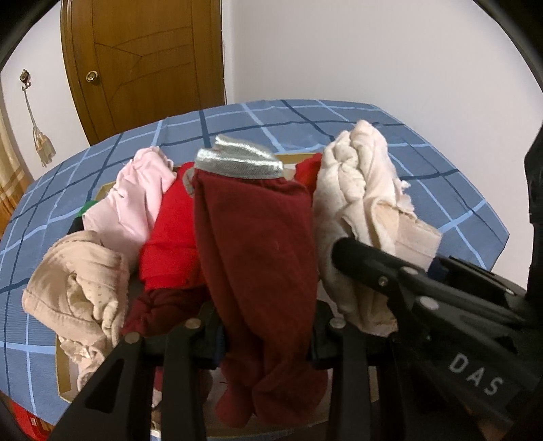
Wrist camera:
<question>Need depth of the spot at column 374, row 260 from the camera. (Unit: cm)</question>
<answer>Approximately 8.5 centimeters.</answer>
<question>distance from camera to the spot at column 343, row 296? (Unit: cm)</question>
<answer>Approximately 10.8 centimeters.</answer>
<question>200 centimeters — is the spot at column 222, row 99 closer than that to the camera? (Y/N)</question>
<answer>Y.</answer>
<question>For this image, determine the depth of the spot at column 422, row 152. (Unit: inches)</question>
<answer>Approximately 13.5 inches.</answer>
